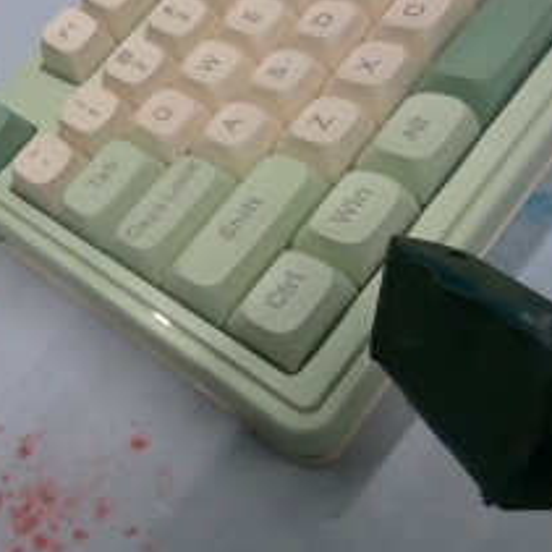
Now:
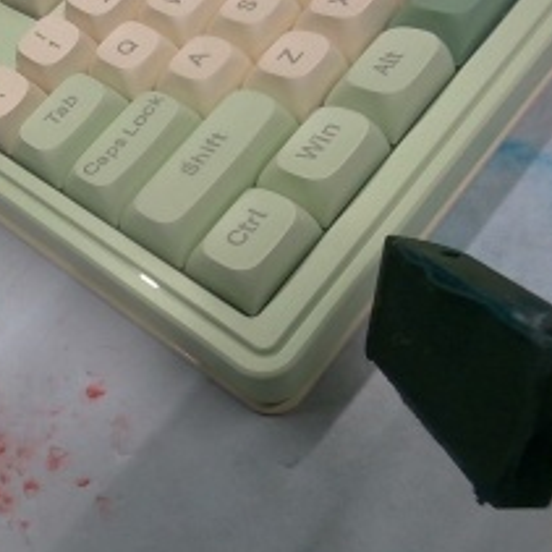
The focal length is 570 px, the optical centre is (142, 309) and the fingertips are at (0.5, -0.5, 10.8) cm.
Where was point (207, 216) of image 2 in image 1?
[245, 278]
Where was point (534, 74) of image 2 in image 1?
out of view
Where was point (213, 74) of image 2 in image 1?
[247, 139]
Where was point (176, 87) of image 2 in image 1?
[212, 152]
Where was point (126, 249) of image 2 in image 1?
[167, 307]
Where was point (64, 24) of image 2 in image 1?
[102, 93]
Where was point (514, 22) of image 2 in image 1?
[538, 81]
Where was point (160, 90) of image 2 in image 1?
[196, 155]
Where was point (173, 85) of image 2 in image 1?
[209, 150]
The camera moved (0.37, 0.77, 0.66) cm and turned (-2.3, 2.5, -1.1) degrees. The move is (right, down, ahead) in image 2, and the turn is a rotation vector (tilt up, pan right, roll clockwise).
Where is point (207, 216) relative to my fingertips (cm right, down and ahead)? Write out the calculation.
In image 1: (245, 278)
Lens distortion: small
With the camera's turn undone = (245, 278) rotated by (2.3, -2.5, 1.1) degrees = (221, 257)
Disparity in y = 257 - 216 = 41 px
Pixels from centre = 257 - 309 = -52 px
Depth = (focal length * move down - pixels from centre * move ahead) / disparity = (570 * 0.77 - (-52) * 0.66) / 41 = (438.9 - (-34.32)) / 41 = 473.22 / 41 = 11.5 cm
Right of the camera = (x - centre x) * depth / focal length = (207 - 142) * 11.5 / 570 = 1.3 cm
Down from the camera = (y - centre y) * depth / focal length = (216 - 309) * 11.5 / 570 = -1.9 cm
Offset = (right, down, depth) - fingertips = (1.3, -1.9, 11.5) - (0.5, -0.5, 10.8) = (0.8, -1.4, 0.7) cm
Between the fingers? maybe
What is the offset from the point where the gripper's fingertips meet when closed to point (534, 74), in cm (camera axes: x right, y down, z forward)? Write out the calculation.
In image 1: out of view, so can't triangulate
Estimated depth ~ 12.1 cm
Right of the camera = (x - centre x) * depth / focal length = (534 - 142) * 12.1 / 570 = 8.3 cm
Down from the camera = (y - centre y) * depth / focal length = (74 - 309) * 12.1 / 570 = -5.0 cm
Offset = (right, down, depth) - fingertips = (8.3, -5.0, 12.1) - (0.5, -0.5, 10.8) = (7.8, -4.5, 1.3) cm
Between the fingers? no
